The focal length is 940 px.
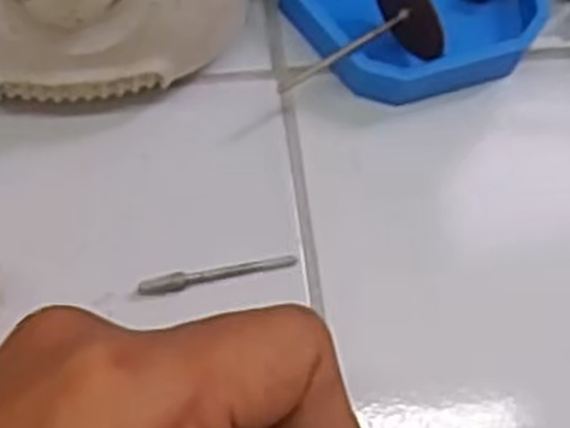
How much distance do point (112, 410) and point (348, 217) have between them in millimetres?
122

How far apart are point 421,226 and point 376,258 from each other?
0.018 m

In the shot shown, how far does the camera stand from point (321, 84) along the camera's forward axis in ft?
0.936

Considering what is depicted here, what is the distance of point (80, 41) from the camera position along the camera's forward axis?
0.247 metres

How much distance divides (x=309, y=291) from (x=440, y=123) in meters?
0.070

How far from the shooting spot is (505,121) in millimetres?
295

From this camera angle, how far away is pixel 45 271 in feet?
0.843

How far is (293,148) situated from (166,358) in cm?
11.4

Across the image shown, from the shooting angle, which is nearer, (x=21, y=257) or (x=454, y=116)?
(x=21, y=257)

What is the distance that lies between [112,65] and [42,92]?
0.072 feet

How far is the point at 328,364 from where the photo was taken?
19.9 cm

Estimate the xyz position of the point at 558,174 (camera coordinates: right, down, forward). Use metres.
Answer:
(0.081, -0.012, 0.291)

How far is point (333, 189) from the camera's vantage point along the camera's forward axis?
27.5 centimetres

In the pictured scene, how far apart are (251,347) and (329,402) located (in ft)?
0.075

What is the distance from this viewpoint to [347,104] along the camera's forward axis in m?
0.285

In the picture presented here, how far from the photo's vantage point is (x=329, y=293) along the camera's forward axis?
0.866 feet

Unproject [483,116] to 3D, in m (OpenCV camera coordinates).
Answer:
(0.060, -0.030, 0.294)

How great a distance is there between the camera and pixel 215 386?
179 millimetres

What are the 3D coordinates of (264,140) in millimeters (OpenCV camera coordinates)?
(-6, -22, 278)
